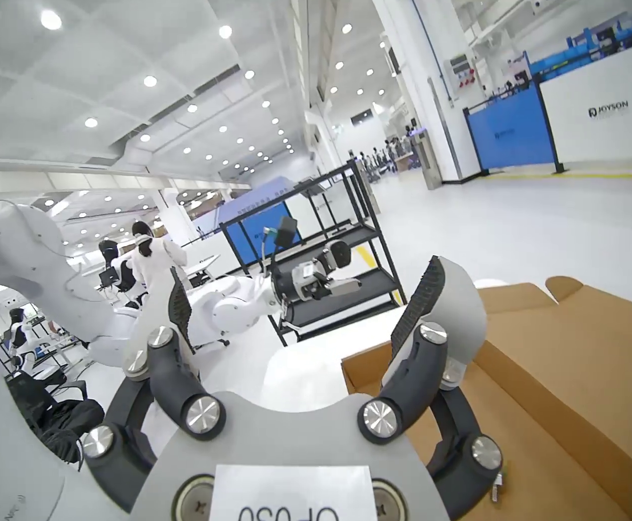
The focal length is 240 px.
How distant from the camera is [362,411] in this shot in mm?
61

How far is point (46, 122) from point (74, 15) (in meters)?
1.552

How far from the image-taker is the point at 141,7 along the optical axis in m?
2.397

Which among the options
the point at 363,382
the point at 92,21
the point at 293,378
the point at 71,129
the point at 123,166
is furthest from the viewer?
the point at 123,166

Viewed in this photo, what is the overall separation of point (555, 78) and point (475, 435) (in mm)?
3813

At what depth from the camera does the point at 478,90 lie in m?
3.332

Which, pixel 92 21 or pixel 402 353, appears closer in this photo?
pixel 402 353

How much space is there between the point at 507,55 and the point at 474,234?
3.776 m

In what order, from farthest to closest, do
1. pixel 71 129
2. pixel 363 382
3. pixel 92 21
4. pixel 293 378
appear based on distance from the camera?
pixel 71 129 → pixel 92 21 → pixel 293 378 → pixel 363 382

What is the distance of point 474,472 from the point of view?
6.5cm

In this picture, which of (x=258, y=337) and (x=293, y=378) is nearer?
(x=293, y=378)

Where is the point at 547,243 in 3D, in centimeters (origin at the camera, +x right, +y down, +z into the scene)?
(161.0, -11.0, 167.9)

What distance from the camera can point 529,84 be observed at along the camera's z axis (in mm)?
2578

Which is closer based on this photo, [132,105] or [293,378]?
[293,378]

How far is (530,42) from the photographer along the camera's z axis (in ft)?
10.851

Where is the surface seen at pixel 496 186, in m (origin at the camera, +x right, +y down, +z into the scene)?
(2.300, -0.938, 3.099)

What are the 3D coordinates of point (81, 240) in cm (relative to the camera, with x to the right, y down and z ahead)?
(-504.2, -40.3, 486.7)

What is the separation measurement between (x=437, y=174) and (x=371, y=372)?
441.2cm

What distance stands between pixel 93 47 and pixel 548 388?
14.747ft

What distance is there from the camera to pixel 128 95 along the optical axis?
3.306 metres

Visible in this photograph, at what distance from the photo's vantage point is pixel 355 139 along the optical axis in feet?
17.109

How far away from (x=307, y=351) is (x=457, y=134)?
13.576 feet

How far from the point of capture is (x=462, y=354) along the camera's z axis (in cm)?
8.7
